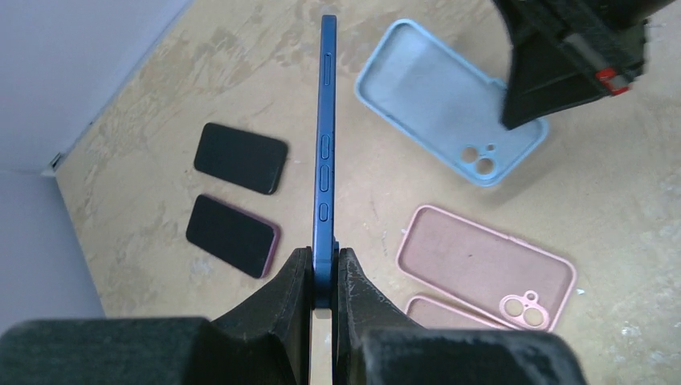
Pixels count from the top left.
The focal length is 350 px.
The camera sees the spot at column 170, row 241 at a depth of 50 cm.
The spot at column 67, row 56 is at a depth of 52 cm.
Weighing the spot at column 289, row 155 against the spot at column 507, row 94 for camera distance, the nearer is the spot at column 507, row 94.
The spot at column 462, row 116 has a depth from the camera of 29 cm.
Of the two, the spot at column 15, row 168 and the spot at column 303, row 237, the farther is the spot at column 15, row 168.
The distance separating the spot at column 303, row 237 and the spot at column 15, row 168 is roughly 60 cm.
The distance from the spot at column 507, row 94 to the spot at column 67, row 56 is 62 cm.
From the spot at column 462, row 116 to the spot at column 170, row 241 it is 43 cm.
